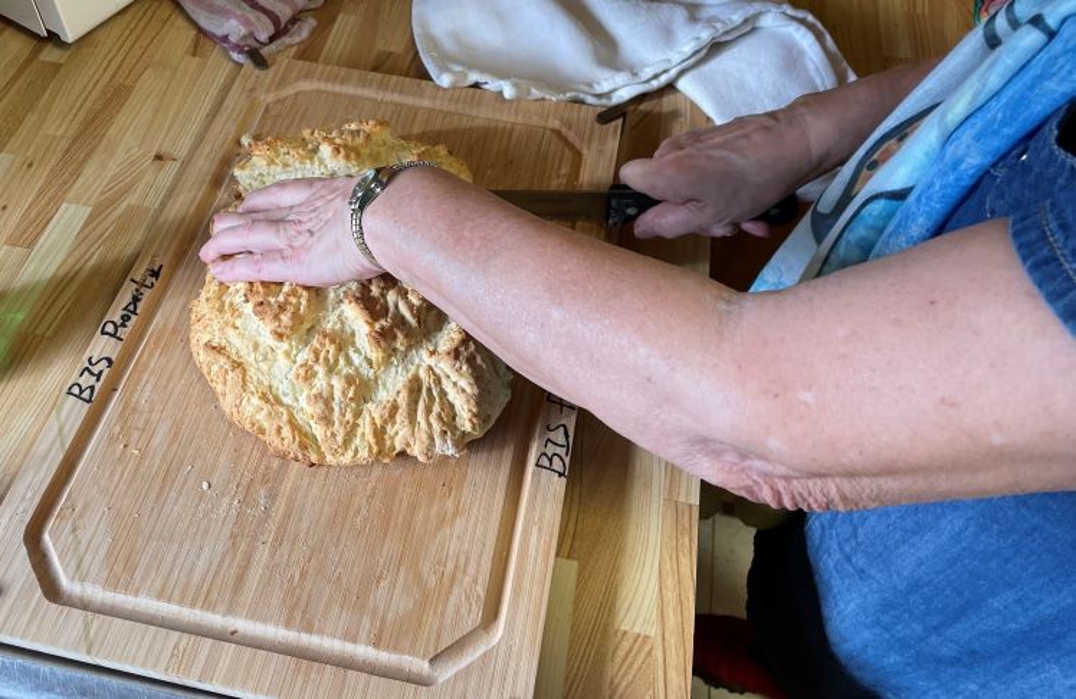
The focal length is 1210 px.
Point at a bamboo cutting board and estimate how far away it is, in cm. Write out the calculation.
Location: (288, 519)
Opposite edges: (210, 636), (465, 92)
Size in the image = √((465 - 210)² + (636 - 92)²) = 601 px
True size ≈ 43.6 cm
Distance = focal length × true size / size in the image = 1210 × 43.6 / 601 = 87.8 cm
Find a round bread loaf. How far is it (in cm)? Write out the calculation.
Location: (343, 337)
Opposite edges: (256, 141), (394, 455)
Size in the image = √((394 - 256)² + (455 - 141)²) = 343 px
True size ≈ 25.1 cm
Distance = focal length × true size / size in the image = 1210 × 25.1 / 343 = 88.5 cm
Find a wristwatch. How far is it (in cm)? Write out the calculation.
Location: (370, 194)
Opposite edges: (353, 238), (396, 163)
Size in the image = √((396 - 353)² + (238 - 163)²) = 86 px
True size ≈ 5.6 cm
Distance = focal length × true size / size in the image = 1210 × 5.6 / 86 = 78.8 cm
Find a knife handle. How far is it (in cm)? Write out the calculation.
Location: (640, 203)
Opposite edges: (609, 204), (799, 212)
Size in the image = √((799 - 609)² + (212 - 204)²) = 190 px
True size ≈ 15.4 cm
Distance = focal length × true size / size in the image = 1210 × 15.4 / 190 = 98.1 cm
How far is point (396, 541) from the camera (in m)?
0.865
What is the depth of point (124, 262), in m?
0.982
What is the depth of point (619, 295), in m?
0.678
